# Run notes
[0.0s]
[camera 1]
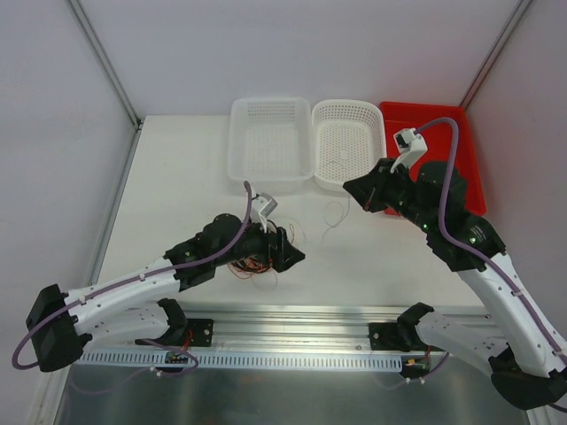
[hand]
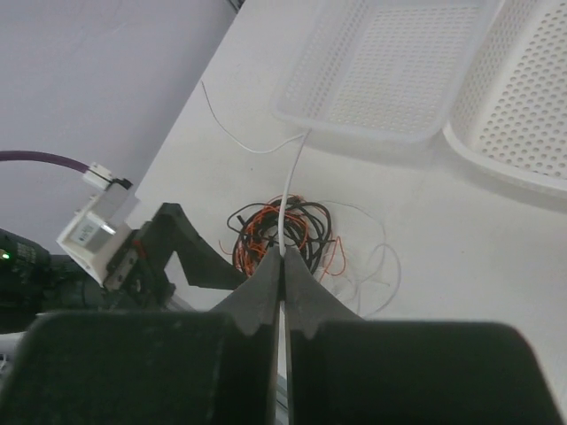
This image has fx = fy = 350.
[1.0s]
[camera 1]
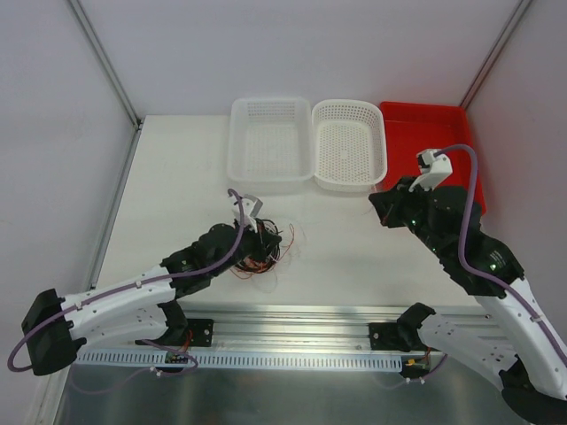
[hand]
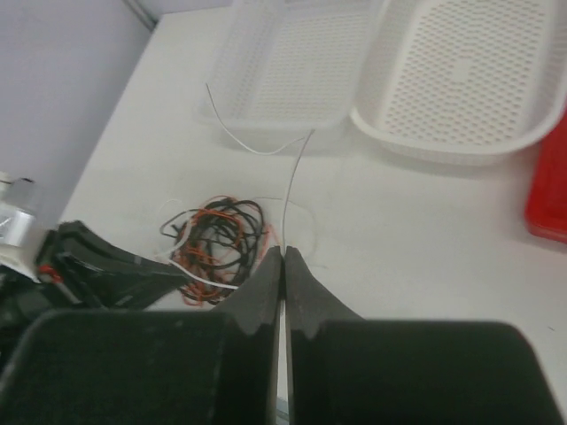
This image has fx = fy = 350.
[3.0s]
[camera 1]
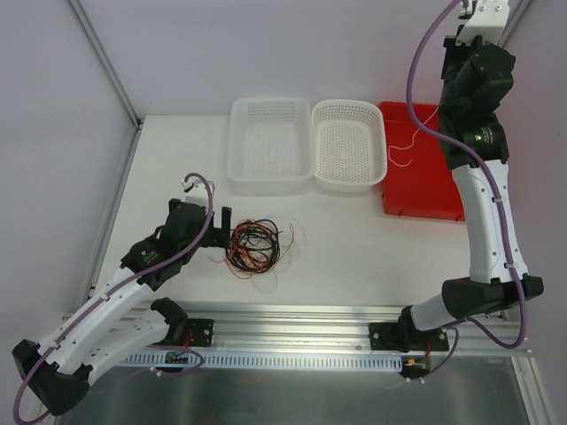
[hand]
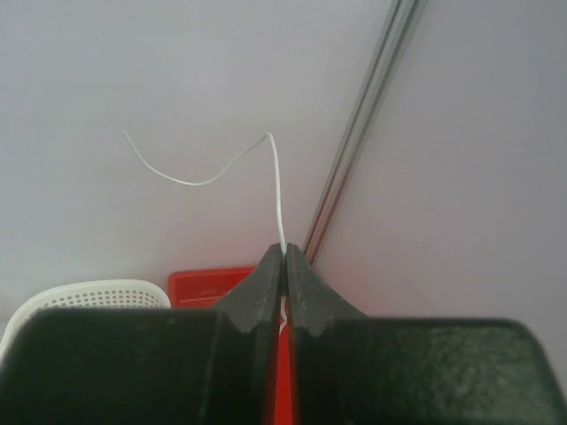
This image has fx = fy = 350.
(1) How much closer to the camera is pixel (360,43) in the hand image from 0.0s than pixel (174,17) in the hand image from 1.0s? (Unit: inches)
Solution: 9.3
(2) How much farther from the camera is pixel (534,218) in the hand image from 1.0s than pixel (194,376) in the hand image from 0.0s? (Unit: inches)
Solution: 12.3
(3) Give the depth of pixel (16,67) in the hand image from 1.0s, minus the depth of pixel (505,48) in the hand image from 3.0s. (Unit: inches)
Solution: 13.0
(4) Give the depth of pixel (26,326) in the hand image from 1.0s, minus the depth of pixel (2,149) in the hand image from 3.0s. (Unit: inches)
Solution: -5.5
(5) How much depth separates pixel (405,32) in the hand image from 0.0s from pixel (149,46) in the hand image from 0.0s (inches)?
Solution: 7.8
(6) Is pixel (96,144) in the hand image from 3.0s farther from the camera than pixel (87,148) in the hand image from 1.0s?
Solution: No
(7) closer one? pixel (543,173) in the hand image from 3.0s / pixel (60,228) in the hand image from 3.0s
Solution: pixel (543,173) in the hand image from 3.0s
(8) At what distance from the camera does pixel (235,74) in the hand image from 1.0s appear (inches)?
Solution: 24.6
